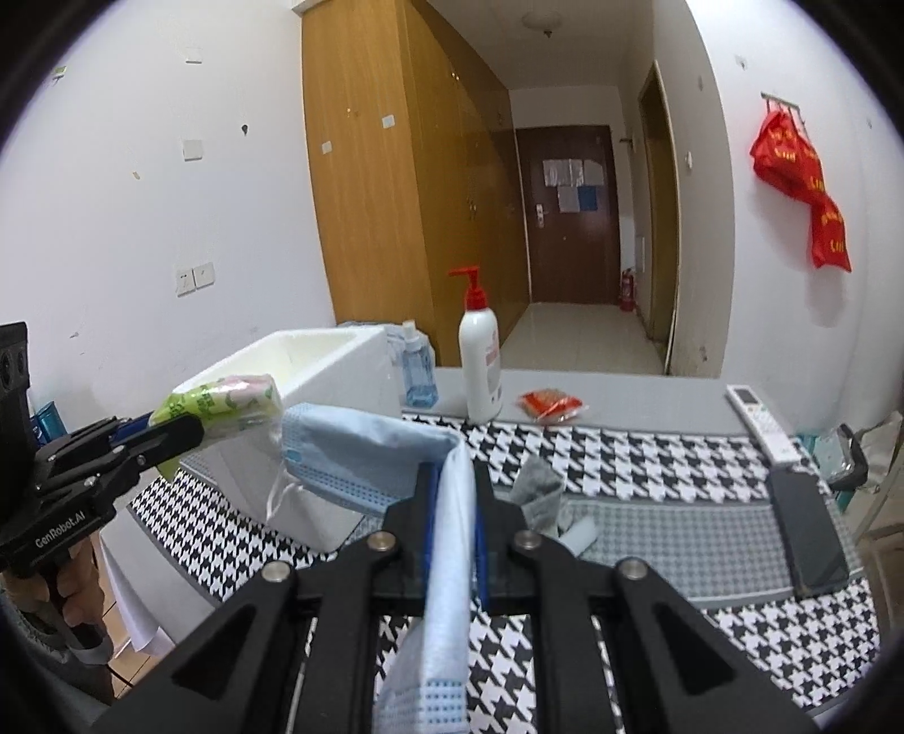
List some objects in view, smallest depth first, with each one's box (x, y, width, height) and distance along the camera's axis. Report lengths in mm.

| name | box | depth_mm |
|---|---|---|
| gray cloth | [507, 455, 58, 77] | 267 |
| white foam box | [174, 326, 227, 197] | 296 |
| white pump bottle | [449, 266, 53, 159] | 411 |
| red snack packet | [518, 388, 68, 35] | 438 |
| clear blue bottle | [402, 321, 36, 88] | 499 |
| wooden wardrobe | [302, 0, 226, 366] | 1203 |
| red fire extinguisher | [619, 269, 17, 43] | 3260 |

